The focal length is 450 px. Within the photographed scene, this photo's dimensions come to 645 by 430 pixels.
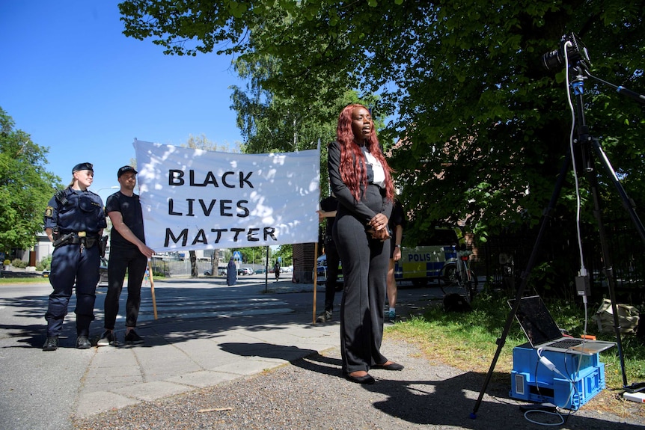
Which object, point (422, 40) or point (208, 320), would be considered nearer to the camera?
point (208, 320)

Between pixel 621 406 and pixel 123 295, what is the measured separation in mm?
14353

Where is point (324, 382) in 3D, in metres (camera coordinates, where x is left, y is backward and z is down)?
(-0.01, -3.42, 1.27)

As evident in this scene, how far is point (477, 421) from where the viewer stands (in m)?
2.62

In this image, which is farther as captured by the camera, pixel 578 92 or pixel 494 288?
pixel 494 288

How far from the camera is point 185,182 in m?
5.63

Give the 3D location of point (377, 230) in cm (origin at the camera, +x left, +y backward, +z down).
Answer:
(-43, -356, 12)

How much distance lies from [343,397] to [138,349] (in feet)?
9.12

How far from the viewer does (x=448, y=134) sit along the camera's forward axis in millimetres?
7141

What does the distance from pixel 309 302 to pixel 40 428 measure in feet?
28.6

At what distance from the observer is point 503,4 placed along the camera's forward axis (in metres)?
6.91

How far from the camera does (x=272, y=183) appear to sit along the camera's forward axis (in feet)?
19.9

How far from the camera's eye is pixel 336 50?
10398 mm

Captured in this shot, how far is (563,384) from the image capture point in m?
2.68

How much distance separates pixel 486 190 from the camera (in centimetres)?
697

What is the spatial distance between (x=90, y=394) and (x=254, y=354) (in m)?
1.59

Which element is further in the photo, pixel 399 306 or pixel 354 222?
pixel 399 306

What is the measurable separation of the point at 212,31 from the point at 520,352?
28.5 feet

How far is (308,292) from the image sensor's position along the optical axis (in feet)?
57.9

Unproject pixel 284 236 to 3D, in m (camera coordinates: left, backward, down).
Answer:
(0.50, -5.97, 0.29)

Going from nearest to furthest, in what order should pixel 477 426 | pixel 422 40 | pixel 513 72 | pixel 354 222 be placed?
pixel 477 426
pixel 354 222
pixel 513 72
pixel 422 40

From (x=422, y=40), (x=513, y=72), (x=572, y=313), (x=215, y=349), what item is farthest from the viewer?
(x=422, y=40)

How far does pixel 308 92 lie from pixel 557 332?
8796mm
